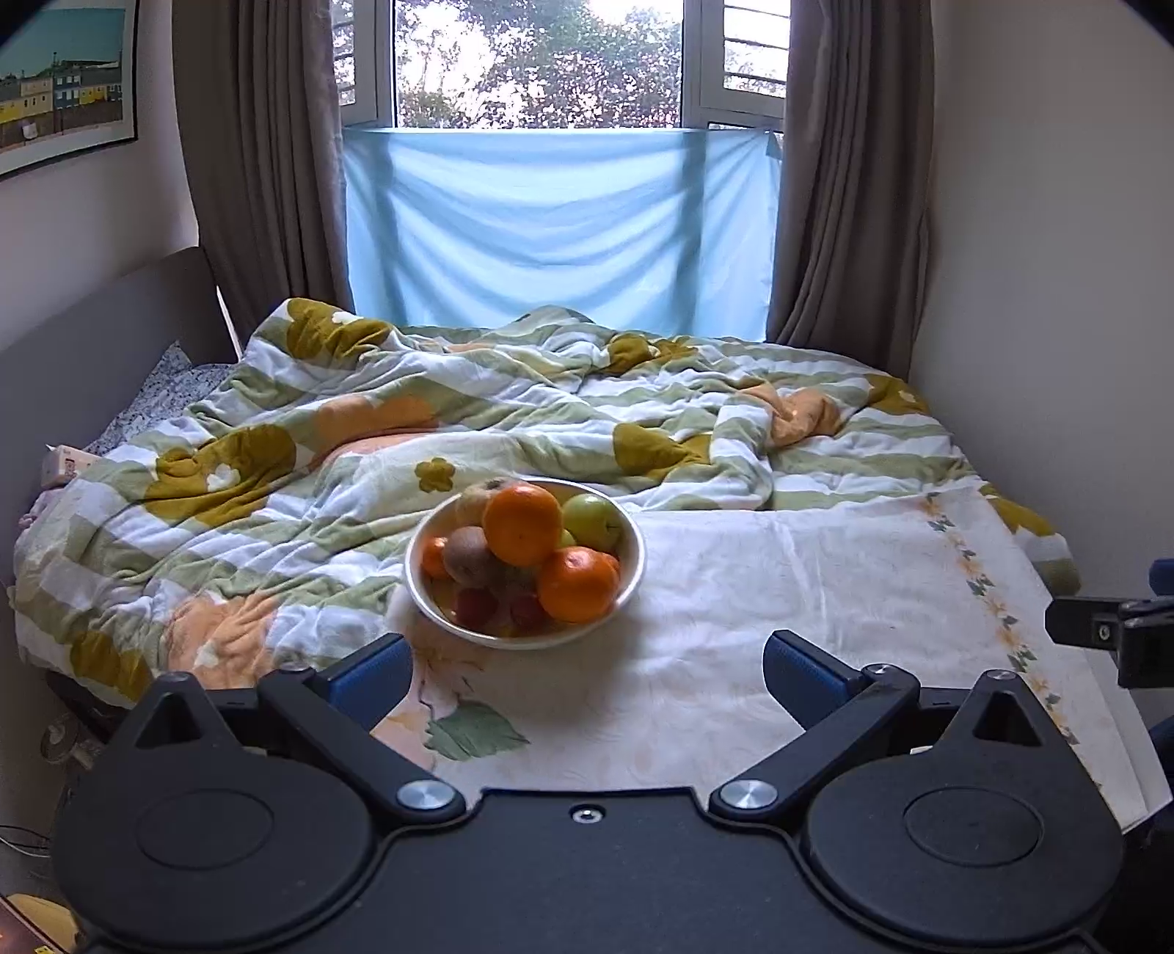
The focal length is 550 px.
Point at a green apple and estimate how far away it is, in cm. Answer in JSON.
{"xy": [591, 523], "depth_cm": 44.4}
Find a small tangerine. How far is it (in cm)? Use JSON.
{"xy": [436, 555], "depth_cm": 42.8}
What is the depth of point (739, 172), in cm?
131.8
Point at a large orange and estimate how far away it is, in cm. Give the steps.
Position in the image: (520, 523)
Endpoints: (514, 566), (530, 484)
Size in pixels = √((530 - 514)² + (566 - 484)²) = 84 px
Physical size ≈ 5.8 cm
Distance from the camera = focal length × physical size / size in pixels = 550 × 5.8 / 84 = 38.0 cm
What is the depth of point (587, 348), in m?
1.22
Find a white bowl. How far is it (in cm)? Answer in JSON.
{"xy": [632, 564], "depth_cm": 42.9}
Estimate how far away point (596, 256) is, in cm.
148.1
